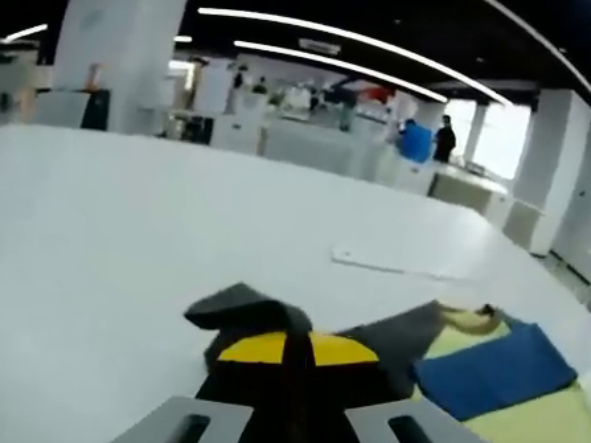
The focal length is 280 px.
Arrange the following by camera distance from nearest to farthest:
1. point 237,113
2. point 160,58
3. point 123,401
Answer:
point 123,401 < point 237,113 < point 160,58

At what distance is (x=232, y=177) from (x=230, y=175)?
0.02 m

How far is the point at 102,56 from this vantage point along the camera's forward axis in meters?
1.83

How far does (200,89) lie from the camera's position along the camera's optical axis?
208.7 cm

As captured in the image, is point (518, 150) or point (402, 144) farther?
point (518, 150)

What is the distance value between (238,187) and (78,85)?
8.467 feet

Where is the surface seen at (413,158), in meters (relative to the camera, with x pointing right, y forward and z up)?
(1.105, 2.428, 0.592)

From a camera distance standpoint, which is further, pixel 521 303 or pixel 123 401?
pixel 521 303

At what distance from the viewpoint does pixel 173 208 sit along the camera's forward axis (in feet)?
1.69

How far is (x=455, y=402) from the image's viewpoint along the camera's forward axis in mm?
206

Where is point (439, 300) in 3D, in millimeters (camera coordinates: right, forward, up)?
(225, 385, -125)

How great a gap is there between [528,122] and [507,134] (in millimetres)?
573

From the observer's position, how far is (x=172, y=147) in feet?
3.05

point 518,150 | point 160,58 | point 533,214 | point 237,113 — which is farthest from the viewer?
point 518,150

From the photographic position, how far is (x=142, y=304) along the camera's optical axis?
27.7 centimetres

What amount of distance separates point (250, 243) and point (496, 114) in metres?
5.87

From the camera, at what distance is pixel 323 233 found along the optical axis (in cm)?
53.2

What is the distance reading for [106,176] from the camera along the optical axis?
22.89 inches

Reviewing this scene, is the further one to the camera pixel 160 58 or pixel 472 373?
pixel 160 58

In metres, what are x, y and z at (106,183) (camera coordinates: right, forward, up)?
(-0.446, 0.549, 0.088)

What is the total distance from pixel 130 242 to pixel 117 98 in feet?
7.91

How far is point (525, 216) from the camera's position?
2937 millimetres

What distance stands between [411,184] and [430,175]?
0.21 meters
